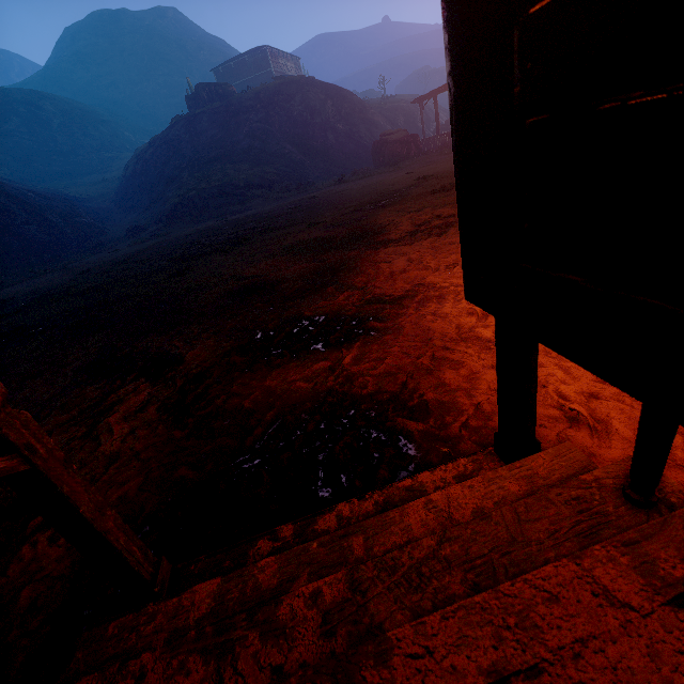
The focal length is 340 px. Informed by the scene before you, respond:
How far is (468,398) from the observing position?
82.9 inches

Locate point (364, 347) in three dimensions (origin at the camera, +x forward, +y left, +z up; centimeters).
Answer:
(295, -20, -5)

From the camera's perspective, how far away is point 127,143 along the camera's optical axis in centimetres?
5303

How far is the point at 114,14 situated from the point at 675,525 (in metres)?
105

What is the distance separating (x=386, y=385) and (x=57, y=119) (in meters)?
67.1

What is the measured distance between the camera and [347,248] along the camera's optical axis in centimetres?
616

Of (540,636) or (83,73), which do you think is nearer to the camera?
(540,636)

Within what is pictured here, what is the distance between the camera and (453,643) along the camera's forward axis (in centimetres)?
64

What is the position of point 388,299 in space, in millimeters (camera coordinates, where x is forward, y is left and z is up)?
(3734, -508, 461)

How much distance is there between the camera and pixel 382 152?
22312mm

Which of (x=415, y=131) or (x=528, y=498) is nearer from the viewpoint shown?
(x=528, y=498)

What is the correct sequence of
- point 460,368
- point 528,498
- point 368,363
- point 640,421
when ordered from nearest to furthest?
point 640,421, point 528,498, point 460,368, point 368,363

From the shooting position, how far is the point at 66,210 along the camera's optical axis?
83.5ft

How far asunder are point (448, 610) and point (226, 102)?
3758 centimetres

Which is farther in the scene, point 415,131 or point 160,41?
point 160,41

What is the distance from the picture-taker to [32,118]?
1775 inches

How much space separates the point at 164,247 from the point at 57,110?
55015 millimetres

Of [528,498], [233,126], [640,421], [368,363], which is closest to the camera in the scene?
[640,421]

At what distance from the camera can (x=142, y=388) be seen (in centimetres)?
328

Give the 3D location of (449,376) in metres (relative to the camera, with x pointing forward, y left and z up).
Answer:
(2.31, -0.73, -0.23)

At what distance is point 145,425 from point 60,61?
97531 mm

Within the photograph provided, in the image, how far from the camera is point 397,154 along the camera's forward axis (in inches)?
840

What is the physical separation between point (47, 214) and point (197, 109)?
53.4 ft
